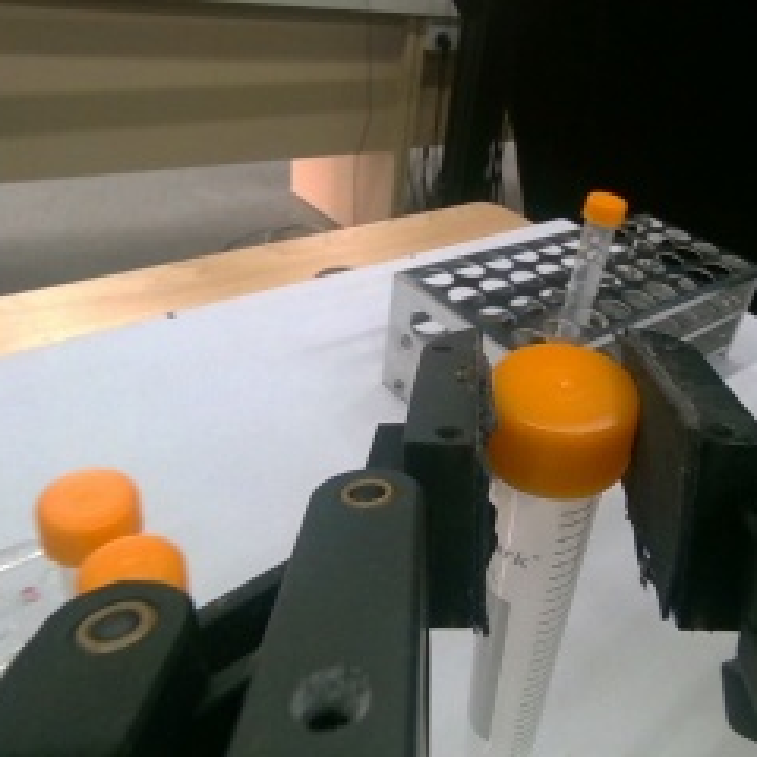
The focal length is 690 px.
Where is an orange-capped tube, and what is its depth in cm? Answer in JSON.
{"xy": [137, 559], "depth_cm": 14.1}
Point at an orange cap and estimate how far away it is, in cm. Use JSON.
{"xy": [569, 402], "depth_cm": 9.6}
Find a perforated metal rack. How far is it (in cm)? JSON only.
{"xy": [679, 285], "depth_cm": 42.1}
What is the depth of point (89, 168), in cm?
141.1
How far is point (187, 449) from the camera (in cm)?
33.9
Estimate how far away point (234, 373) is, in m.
0.40
